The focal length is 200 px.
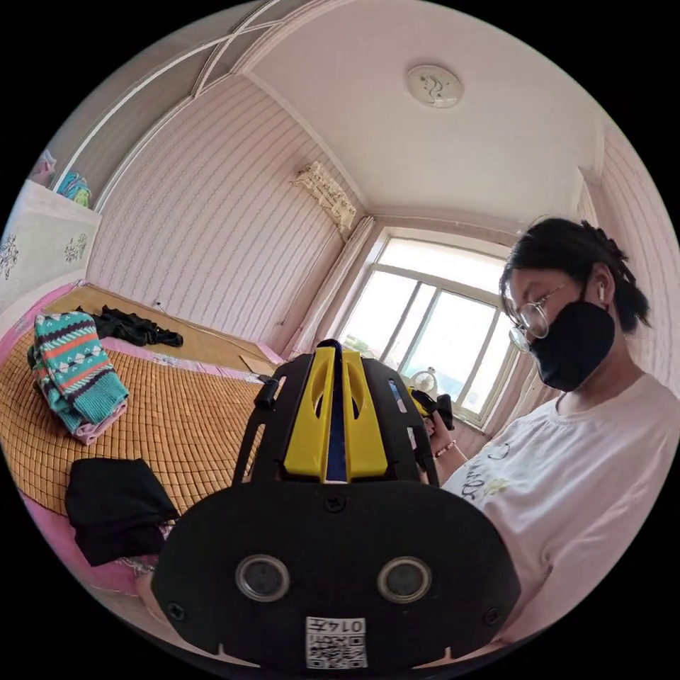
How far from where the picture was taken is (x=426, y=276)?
8.933 feet

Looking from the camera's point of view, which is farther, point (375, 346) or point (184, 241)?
point (375, 346)

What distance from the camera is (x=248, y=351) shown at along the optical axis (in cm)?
219.5

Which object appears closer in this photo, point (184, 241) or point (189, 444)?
point (189, 444)

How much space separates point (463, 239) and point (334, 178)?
6.916ft

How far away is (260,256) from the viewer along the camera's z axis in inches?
92.44

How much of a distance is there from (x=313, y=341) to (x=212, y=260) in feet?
6.073

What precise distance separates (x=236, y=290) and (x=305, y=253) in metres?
1.175

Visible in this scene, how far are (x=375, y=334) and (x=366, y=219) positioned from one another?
2065 mm

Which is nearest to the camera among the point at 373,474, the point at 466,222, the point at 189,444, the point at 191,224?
the point at 373,474

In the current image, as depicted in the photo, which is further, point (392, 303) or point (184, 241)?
point (392, 303)

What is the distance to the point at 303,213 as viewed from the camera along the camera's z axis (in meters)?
2.468

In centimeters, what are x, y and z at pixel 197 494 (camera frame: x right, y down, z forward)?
(-51.5, 52.3, 47.9)

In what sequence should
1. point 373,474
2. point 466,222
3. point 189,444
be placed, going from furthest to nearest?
point 466,222, point 189,444, point 373,474

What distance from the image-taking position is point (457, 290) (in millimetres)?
2426

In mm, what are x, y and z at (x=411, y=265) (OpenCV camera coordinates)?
(1101, -1294, 2927)

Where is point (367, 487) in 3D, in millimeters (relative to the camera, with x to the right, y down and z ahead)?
(8, 41, 50)

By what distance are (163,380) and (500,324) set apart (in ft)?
10.591

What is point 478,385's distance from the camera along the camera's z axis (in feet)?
6.683

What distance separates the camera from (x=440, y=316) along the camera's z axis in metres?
2.518

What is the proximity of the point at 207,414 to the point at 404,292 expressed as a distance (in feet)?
9.453

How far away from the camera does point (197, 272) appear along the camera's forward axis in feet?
6.101

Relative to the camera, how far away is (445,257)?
2616mm
